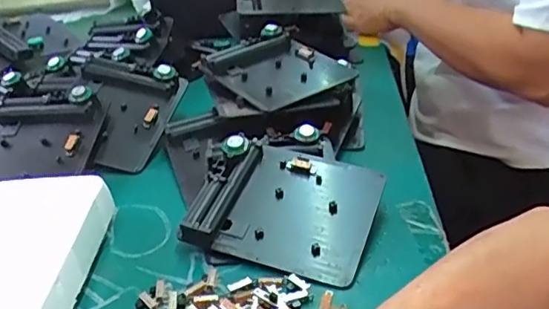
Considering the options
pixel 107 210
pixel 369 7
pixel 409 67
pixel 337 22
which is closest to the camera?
pixel 107 210

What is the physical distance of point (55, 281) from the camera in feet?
1.104

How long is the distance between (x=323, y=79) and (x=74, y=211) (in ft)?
0.893

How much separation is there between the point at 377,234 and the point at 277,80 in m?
0.192

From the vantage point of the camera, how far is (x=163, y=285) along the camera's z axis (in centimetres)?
37.3

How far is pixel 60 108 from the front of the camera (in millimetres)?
530

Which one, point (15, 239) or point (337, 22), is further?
point (337, 22)

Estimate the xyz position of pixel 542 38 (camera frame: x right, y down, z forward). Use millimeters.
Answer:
(301, -129, 622)

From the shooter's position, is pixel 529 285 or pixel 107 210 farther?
pixel 107 210

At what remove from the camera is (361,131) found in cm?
55.0

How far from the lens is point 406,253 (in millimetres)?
401

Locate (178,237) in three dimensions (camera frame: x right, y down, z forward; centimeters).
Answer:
(-7.1, 6.1, 41.1)

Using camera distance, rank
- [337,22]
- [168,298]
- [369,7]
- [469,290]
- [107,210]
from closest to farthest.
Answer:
[469,290] < [168,298] < [107,210] < [337,22] < [369,7]

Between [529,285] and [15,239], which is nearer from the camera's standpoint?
[529,285]

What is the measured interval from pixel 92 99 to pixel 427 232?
1.072 feet

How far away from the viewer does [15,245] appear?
38.7cm

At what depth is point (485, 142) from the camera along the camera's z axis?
77.8 cm

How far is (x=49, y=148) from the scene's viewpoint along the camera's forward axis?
0.513 m

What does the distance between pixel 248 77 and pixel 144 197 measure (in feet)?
0.546

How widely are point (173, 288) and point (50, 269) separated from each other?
0.080m

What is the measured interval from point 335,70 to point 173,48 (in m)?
0.267

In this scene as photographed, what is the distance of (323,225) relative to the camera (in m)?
0.408

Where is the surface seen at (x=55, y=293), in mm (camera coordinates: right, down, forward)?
(-132, 84, 334)
